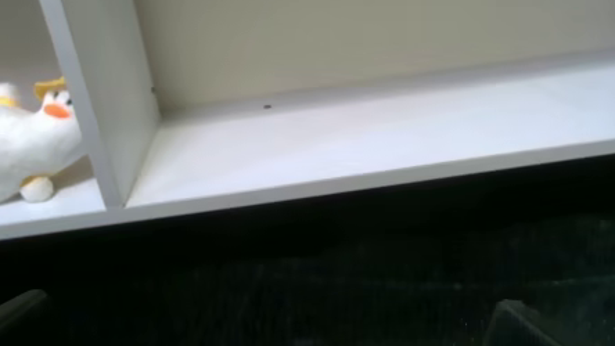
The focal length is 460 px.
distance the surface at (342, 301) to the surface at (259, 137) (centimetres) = 15.1
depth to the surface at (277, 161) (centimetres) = 34.6
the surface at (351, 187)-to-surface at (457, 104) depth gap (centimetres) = 9.3
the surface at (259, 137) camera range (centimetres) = 38.9
